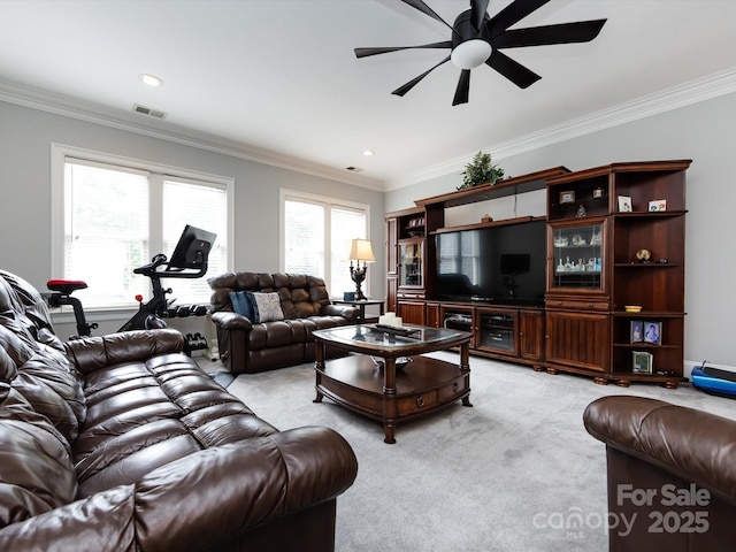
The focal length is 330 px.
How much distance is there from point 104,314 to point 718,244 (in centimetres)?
634

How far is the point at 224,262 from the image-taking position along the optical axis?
4.65m

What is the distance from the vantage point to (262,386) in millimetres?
3141

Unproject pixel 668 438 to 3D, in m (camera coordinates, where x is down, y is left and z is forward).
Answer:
(0.45, -0.83, 0.92)

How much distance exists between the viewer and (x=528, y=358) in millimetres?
3795

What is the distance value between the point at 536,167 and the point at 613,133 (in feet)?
2.80

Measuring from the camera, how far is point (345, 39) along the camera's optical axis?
8.45 ft

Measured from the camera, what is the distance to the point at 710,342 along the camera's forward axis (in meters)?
3.22

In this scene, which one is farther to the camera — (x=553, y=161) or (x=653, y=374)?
(x=553, y=161)

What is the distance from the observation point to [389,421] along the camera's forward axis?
2123 mm

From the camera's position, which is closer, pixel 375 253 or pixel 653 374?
pixel 653 374

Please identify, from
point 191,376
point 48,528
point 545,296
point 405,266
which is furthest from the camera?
point 405,266

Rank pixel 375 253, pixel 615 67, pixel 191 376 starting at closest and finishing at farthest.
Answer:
pixel 191 376
pixel 615 67
pixel 375 253

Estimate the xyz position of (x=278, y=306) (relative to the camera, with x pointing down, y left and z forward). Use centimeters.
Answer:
(39, 113, 423)

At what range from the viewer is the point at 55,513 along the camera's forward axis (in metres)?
0.57

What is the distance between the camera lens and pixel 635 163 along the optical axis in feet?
10.4

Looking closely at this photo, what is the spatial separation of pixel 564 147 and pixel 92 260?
570 cm

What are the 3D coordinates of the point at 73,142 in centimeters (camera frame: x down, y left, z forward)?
(-143, 314, 355)

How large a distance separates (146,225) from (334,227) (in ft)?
9.16

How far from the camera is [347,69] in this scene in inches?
116

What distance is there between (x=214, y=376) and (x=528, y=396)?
9.85 ft

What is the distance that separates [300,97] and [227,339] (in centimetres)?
266

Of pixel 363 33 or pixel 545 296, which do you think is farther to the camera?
pixel 545 296
